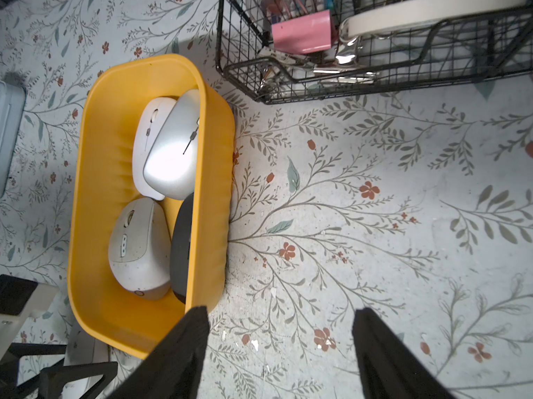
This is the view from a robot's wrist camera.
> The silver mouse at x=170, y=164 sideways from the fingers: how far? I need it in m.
I'd say 0.117 m to the left.
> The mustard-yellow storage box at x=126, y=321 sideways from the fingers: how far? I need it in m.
I'd say 0.168 m to the left.
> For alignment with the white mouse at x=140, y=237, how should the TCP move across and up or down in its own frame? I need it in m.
Go 0.157 m to the left and 0.074 m down.
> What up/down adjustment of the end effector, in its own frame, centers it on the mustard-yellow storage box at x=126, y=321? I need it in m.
The mustard-yellow storage box at x=126, y=321 is 0.146 m down.
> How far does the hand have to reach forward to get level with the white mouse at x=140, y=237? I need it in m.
The white mouse at x=140, y=237: 0.143 m.
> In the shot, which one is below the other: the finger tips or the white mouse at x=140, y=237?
The finger tips appear below the white mouse at x=140, y=237 in the shot.
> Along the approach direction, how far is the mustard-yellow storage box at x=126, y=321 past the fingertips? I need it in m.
About 0.100 m, forward only.
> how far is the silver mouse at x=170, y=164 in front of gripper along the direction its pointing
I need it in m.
Roughly 0.162 m ahead of the tips.
